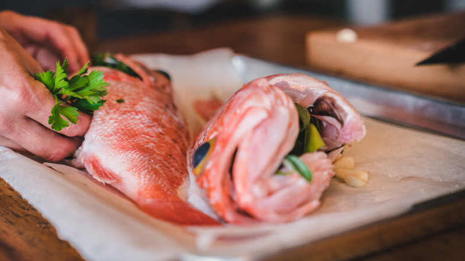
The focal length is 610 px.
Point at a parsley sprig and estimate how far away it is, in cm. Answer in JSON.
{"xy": [73, 93], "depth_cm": 46.1}
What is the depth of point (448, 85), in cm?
61.2
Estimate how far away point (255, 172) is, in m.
0.368
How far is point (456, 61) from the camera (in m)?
0.596
